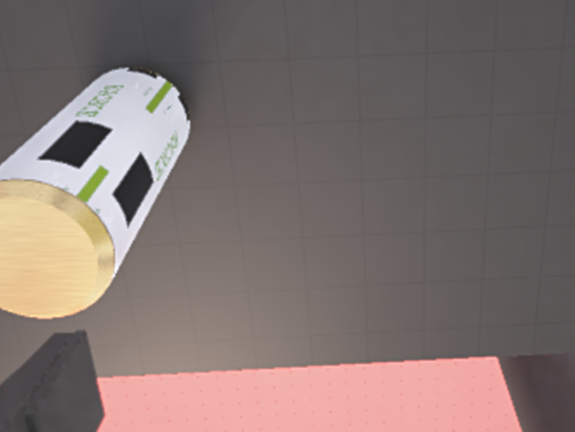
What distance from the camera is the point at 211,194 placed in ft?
1.184

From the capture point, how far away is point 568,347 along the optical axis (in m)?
0.398

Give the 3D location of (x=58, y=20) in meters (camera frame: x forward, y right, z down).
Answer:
(0.320, -0.109, -0.094)

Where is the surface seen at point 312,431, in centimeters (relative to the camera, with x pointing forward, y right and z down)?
(168.9, 6.8, 53.6)

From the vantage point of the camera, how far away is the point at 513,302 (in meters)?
0.384

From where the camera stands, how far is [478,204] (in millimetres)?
354

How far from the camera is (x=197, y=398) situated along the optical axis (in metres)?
1.653

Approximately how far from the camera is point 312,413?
1.661 m

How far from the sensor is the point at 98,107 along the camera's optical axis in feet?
0.902

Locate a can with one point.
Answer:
[70, 197]

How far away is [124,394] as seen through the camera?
1.658 m
